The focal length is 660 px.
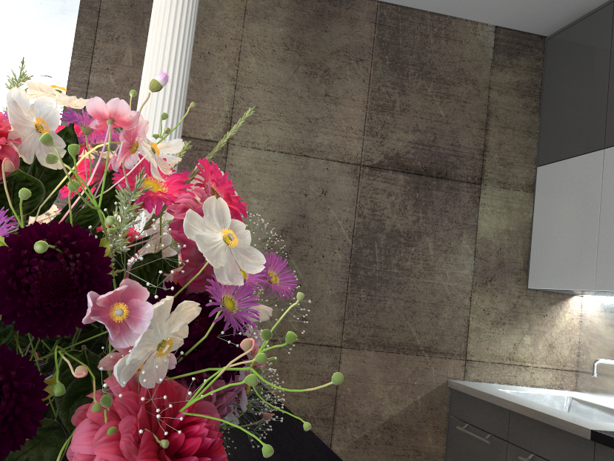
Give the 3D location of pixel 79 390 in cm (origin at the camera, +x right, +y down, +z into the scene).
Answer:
(-16, 11, 47)

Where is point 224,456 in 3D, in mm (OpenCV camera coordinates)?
(-56, 154, 449)

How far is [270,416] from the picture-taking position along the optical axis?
630 mm

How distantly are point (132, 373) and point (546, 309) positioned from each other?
3.80m

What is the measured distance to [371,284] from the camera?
3.64 metres

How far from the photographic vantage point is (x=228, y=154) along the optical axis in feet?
11.5

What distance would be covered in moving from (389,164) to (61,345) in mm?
3221

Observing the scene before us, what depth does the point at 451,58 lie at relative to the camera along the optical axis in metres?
3.85

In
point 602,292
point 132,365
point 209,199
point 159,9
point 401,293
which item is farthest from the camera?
point 401,293

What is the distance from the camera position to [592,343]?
3.82 meters

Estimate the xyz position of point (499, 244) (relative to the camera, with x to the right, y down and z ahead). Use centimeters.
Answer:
(111, 8, 385)

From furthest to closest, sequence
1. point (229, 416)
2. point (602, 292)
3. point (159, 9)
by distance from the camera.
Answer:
1. point (602, 292)
2. point (159, 9)
3. point (229, 416)

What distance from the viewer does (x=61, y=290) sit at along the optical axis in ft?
1.31

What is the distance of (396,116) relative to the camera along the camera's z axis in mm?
3747

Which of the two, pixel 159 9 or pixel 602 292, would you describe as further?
pixel 602 292

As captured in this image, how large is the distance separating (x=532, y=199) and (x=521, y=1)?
3.69 feet

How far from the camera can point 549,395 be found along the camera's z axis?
143 inches

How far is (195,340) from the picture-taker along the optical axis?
0.51 m

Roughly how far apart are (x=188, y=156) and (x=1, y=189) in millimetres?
3024

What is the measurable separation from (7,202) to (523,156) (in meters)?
3.77

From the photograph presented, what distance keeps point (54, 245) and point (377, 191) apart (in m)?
3.35

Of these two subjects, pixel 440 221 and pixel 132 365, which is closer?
pixel 132 365
